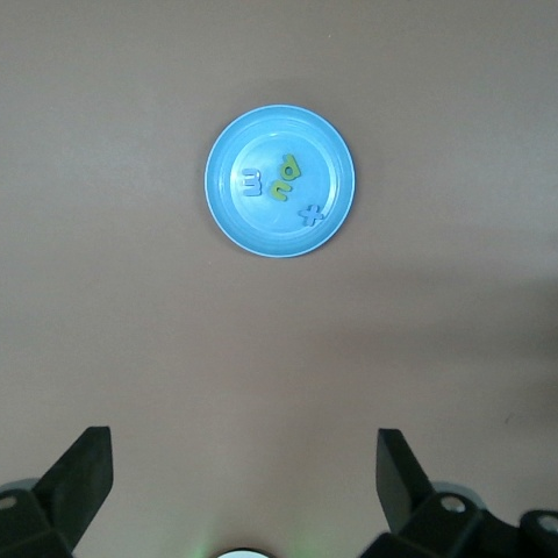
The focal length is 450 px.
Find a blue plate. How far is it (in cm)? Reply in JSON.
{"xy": [280, 167], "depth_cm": 61.2}
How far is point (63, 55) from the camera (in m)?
0.603
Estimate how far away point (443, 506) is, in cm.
10.4
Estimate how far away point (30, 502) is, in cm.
10.6
